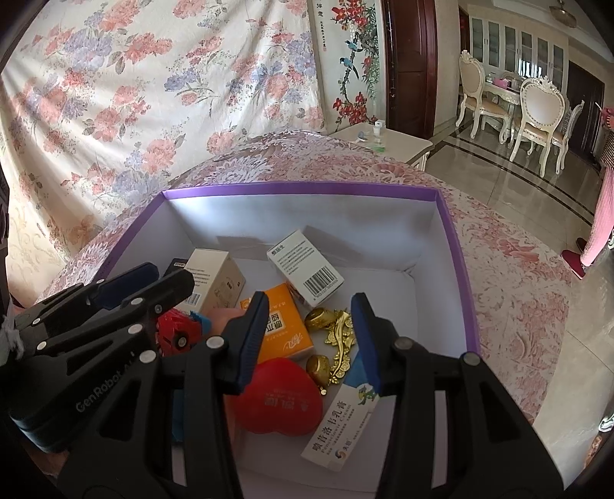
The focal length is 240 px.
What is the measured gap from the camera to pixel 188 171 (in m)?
0.535

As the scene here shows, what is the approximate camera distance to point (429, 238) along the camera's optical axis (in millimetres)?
197

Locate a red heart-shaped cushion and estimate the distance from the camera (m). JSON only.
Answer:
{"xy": [280, 402], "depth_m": 0.130}

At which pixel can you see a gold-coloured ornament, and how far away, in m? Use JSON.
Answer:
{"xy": [335, 342], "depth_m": 0.204}

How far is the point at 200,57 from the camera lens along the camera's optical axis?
1.732 feet

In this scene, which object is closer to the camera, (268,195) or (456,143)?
(268,195)

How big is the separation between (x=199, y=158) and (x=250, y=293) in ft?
2.185

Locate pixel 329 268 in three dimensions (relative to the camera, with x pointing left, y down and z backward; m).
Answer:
(-0.017, 0.027, -0.214)

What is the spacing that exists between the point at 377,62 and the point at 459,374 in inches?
62.58

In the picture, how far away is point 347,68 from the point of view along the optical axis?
3.287 feet

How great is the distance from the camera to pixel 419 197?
179 mm

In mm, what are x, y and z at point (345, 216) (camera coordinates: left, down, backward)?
(-32, -20, -213)

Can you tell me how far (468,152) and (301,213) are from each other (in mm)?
2672

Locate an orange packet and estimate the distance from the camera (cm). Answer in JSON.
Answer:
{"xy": [284, 326], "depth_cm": 19.7}

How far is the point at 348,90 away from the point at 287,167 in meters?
0.951

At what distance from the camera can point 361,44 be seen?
0.967 meters

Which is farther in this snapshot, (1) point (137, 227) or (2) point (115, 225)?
(2) point (115, 225)

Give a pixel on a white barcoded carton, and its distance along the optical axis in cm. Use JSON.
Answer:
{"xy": [306, 269], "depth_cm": 21.1}

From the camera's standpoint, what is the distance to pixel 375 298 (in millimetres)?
235

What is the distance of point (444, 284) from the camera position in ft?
0.485

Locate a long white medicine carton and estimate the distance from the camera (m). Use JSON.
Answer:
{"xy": [339, 423], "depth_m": 0.135}

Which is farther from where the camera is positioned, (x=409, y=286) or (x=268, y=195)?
(x=409, y=286)
